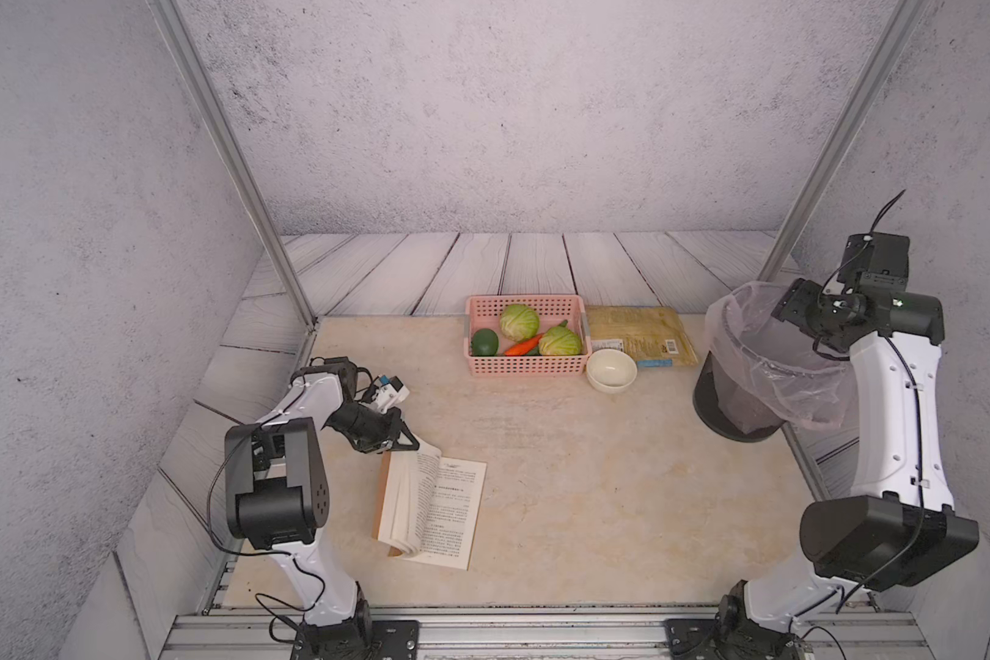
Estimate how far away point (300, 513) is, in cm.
50.2
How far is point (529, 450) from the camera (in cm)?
98.4
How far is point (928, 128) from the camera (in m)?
0.731
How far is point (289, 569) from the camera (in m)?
0.549
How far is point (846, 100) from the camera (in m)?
0.859
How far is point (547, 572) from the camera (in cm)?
82.3
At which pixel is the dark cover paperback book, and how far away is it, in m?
(426, 500), 0.833 m
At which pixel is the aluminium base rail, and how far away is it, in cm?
(872, 658), 72.8 cm
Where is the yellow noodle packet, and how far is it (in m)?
(656, 336), 1.163 m
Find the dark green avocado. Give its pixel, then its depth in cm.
(484, 342), 112.6 cm
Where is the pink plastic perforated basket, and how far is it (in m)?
(481, 312), 1.210 m
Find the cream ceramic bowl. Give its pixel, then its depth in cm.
(609, 371), 108.2 cm
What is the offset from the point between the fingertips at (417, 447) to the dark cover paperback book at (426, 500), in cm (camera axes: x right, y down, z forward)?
2.9, 8.2, -6.7
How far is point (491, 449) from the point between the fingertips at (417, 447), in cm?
16.7
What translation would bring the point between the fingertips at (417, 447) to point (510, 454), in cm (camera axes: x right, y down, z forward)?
18.2, 3.1, 7.5
